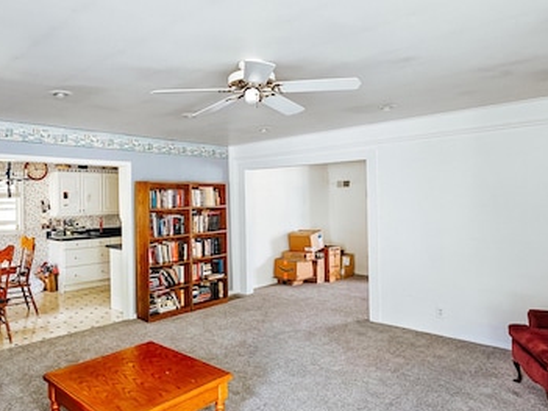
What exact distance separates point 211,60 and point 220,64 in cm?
11

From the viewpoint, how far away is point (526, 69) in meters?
3.27

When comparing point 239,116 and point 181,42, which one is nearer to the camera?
point 181,42

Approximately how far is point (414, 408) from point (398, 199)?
247cm

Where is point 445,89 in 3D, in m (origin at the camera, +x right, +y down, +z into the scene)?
(1.32, -0.93, 3.70)

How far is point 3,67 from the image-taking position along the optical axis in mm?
2455

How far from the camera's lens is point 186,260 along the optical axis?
5697 millimetres

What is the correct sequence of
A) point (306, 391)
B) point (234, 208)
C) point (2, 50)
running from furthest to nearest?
point (234, 208)
point (306, 391)
point (2, 50)

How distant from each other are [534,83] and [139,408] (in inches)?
145

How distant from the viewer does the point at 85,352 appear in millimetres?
3989

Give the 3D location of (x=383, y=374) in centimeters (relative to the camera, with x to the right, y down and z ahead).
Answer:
(86, 140, 383)

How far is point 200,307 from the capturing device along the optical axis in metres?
5.83

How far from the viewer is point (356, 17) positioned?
2.13 m

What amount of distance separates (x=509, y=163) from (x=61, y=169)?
20.1 feet

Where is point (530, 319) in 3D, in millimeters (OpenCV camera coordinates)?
(1972, 899, 3838)

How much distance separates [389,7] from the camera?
2039 mm

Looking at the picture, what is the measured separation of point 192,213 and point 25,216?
3059 mm

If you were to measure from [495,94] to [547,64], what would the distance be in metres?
0.80

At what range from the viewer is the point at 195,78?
9.54 feet

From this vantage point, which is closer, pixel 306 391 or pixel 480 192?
pixel 306 391

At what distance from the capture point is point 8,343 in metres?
4.19

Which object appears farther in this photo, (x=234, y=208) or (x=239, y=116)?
(x=234, y=208)

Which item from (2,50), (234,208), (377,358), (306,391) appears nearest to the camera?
(2,50)
